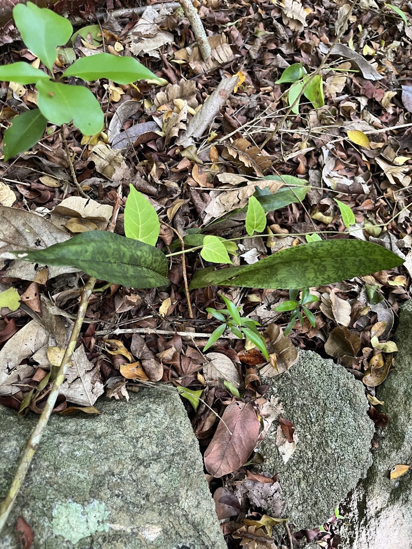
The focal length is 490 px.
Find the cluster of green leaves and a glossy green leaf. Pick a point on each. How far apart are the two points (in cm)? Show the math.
Cluster of green leaves: at (235, 326), depth ≈ 46.4 cm
Glossy green leaf: at (304, 267), depth ≈ 44.5 cm
Gap across the image ≈ 8.3 cm
Depth gap = 46.4 − 44.5 = 1.9 cm
Distance = √(gap across the image² + depth gap²) = √(8.3² + 1.9²) = 8.5 cm
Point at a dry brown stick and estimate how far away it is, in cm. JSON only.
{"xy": [183, 268], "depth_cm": 47.3}
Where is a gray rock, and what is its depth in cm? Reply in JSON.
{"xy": [319, 438], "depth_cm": 47.6}
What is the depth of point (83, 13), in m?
0.554
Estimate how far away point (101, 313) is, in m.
0.460
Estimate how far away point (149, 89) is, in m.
0.560
